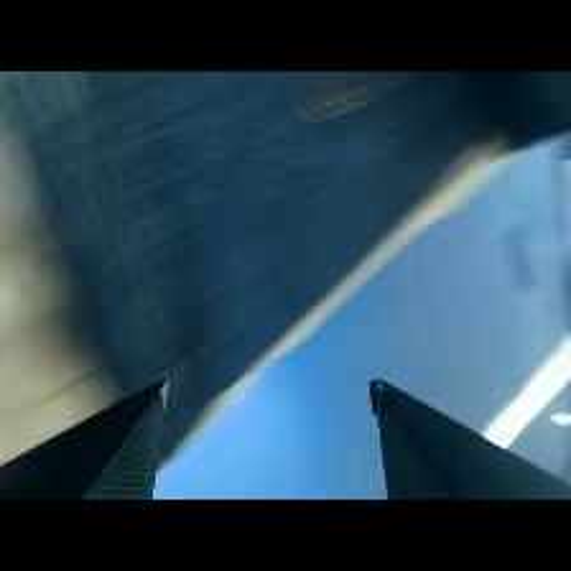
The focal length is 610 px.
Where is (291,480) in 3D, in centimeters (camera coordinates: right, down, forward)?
(1.4, 10.0, 33.1)

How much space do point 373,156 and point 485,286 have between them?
149mm

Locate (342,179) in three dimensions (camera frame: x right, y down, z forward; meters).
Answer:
(0.040, -0.060, 0.318)

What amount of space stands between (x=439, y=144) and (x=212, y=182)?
171 mm

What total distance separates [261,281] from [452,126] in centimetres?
16.5

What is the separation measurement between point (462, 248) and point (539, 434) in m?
0.155

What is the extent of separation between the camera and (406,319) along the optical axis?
0.384 metres

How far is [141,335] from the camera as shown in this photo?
22.1 cm

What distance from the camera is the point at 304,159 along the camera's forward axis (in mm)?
288

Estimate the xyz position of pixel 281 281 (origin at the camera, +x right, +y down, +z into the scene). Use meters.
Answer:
(0.007, -0.007, 0.290)

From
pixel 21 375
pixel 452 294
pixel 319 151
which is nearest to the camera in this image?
pixel 21 375

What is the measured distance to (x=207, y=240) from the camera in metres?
0.245

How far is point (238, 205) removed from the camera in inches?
10.12

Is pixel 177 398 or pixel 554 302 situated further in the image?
pixel 554 302

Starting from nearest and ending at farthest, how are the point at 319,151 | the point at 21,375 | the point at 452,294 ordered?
the point at 21,375 → the point at 319,151 → the point at 452,294

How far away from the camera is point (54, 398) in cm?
20.1

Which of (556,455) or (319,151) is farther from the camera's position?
(556,455)

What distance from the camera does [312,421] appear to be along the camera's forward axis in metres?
0.340

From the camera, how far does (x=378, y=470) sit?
36.4 centimetres

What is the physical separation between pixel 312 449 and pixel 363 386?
0.164ft

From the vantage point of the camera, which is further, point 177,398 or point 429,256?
point 429,256

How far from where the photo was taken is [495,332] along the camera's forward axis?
429mm

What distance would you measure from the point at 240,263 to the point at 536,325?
28.7 cm
